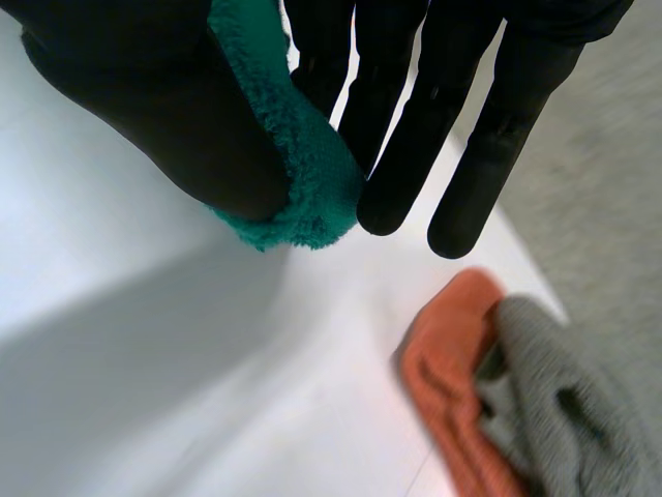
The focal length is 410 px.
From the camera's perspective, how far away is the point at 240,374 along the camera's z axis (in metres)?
0.262

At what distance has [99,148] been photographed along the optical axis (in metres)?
0.266

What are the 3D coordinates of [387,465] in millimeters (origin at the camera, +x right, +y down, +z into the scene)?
(45, 166, 306)

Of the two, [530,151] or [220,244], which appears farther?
[530,151]

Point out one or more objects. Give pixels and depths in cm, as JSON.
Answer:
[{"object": "orange cloth", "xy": [455, 374], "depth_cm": 31.5}]

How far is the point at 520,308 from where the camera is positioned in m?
0.369

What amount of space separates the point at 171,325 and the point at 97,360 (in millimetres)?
44

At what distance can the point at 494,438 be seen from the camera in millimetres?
281

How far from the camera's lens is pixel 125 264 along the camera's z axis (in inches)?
9.65

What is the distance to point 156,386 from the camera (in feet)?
0.746

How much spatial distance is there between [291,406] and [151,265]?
13.1cm

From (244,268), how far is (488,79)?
0.513m

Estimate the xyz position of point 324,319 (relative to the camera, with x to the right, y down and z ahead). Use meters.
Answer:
(-0.003, 0.059, 0.325)

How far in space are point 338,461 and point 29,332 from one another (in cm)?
20.5

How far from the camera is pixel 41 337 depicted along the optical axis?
0.204m

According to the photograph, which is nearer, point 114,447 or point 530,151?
point 114,447

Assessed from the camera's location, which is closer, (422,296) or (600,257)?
(422,296)

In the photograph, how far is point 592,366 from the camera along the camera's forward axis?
0.253 meters
